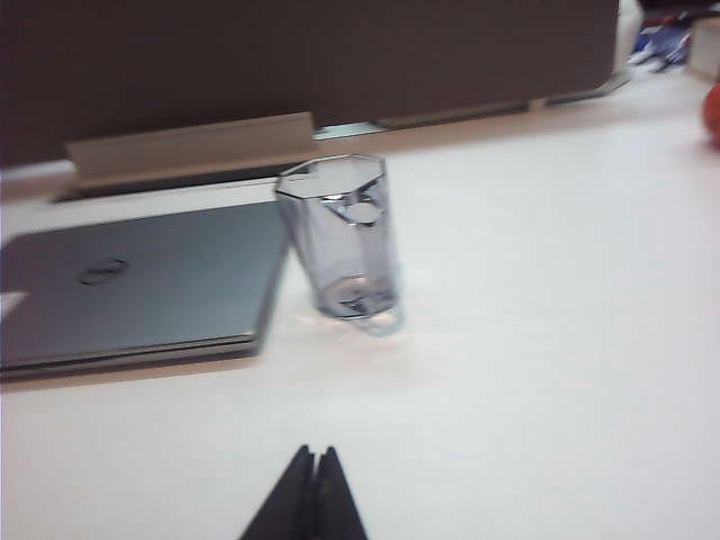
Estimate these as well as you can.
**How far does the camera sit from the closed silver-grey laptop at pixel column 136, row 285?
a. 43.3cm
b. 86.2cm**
a. 43.3cm

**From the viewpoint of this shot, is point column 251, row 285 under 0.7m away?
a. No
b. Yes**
b. Yes

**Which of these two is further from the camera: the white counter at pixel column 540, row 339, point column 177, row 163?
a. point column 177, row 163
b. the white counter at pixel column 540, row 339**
a. point column 177, row 163

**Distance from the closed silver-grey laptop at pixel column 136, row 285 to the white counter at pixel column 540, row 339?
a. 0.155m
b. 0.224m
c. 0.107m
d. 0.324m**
d. 0.324m

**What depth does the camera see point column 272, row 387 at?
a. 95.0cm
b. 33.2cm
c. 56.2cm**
b. 33.2cm

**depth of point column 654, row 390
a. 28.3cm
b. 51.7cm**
a. 28.3cm

